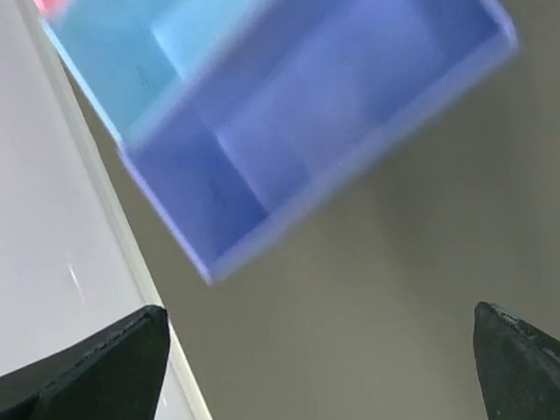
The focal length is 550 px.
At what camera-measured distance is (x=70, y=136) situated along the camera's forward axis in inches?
17.87

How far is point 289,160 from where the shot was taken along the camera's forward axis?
309 millimetres

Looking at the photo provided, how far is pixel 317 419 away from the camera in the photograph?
33.8 cm

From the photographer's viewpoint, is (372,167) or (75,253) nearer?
(372,167)

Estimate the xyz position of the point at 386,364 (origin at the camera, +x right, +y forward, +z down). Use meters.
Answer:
(0.061, 0.306, 0.088)

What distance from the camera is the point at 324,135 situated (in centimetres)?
29.5

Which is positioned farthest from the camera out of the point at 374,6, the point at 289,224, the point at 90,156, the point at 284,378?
the point at 90,156

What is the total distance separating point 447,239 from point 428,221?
1.3 cm

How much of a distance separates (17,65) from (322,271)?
294 millimetres

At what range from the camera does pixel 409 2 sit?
0.260m

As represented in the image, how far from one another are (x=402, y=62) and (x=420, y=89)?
0.016 m

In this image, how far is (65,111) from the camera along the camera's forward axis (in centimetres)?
45.4

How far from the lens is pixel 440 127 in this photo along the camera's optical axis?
26.6cm

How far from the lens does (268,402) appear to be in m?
0.356

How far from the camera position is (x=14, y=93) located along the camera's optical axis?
429 mm

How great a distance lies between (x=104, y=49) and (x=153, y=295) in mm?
177

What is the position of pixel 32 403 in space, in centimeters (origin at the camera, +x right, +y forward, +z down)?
(-3.8, 8.4, 3.0)

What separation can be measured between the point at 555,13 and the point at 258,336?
24.1 centimetres

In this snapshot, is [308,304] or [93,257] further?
[93,257]

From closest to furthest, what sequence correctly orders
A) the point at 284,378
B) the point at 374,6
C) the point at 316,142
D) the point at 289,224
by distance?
the point at 374,6
the point at 316,142
the point at 289,224
the point at 284,378

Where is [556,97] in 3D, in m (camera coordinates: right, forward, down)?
(0.122, 0.238, -0.050)

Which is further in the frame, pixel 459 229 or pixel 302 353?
pixel 302 353

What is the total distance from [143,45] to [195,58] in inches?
1.17
